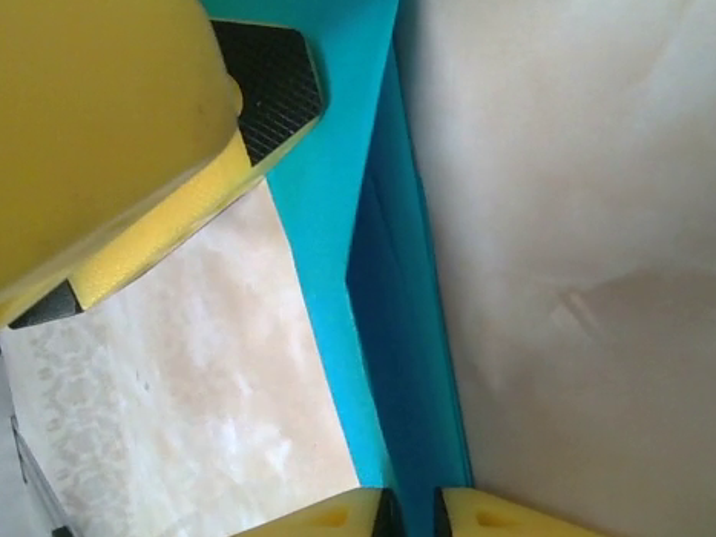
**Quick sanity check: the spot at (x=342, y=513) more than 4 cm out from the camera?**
Yes.

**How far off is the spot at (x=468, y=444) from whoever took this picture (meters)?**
0.091

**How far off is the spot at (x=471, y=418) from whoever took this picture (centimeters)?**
9.0

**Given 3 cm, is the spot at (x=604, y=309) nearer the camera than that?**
No.

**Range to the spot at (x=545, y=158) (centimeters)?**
7.2

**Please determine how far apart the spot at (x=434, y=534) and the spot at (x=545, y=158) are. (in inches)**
2.2

